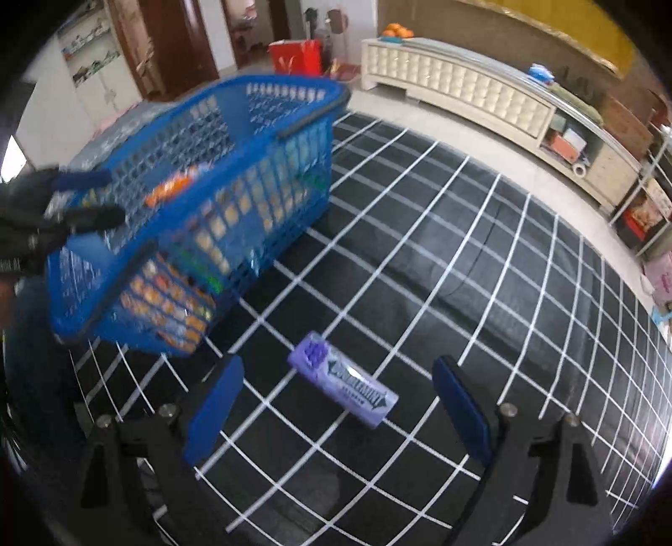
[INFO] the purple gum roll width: 2.8 centimeters
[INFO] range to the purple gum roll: 15.7 centimeters
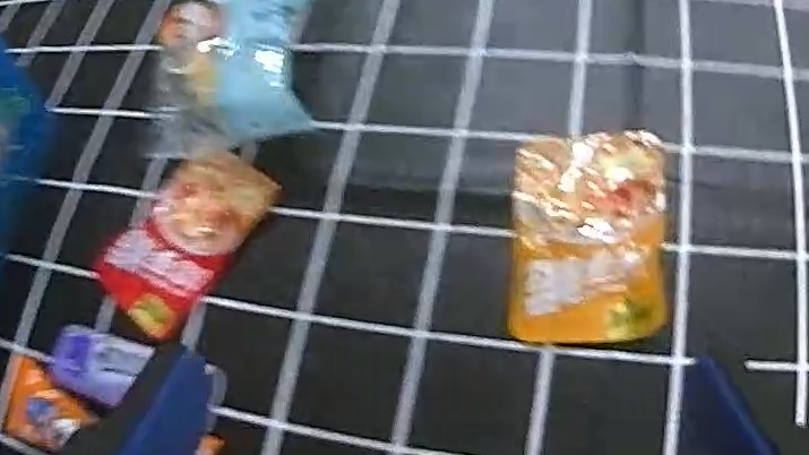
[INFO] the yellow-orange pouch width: 6.3 centimeters
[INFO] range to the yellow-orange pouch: 27.8 centimeters
